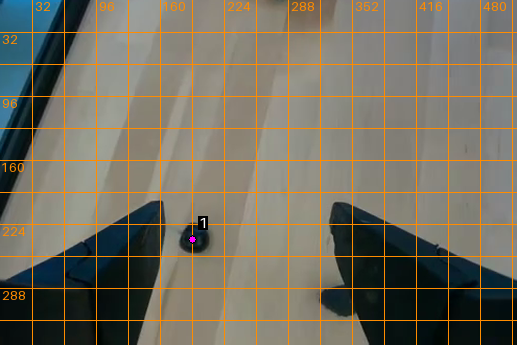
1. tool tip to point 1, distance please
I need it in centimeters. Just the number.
18.7
